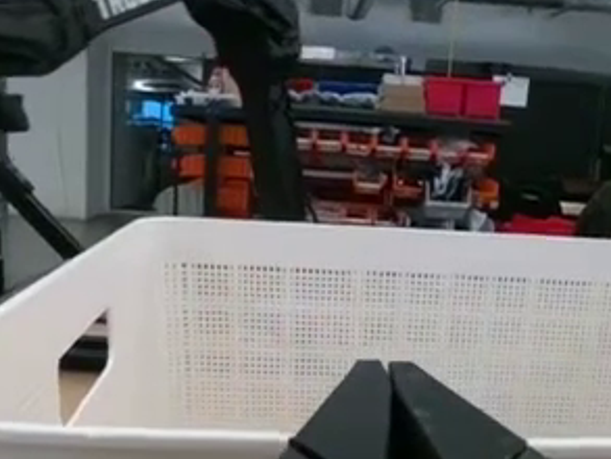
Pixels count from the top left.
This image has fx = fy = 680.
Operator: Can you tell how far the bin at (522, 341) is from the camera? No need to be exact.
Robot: 40 cm
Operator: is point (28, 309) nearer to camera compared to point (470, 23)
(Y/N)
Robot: Y
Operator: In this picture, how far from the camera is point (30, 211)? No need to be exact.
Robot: 73 cm
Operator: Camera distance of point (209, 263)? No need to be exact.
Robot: 39 cm
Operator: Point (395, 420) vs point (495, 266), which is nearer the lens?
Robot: point (395, 420)
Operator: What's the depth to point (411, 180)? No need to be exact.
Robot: 225 cm
